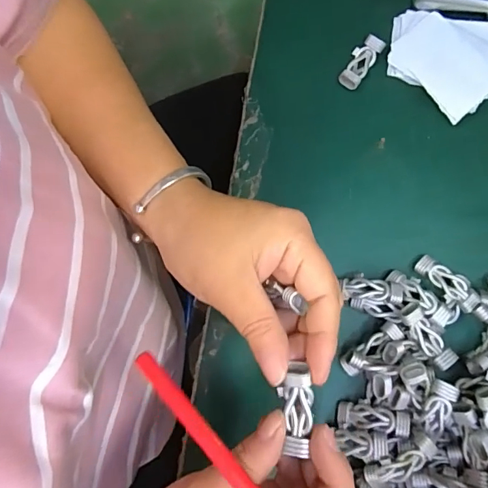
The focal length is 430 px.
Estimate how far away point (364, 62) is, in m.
0.326
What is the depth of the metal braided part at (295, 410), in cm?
21.2
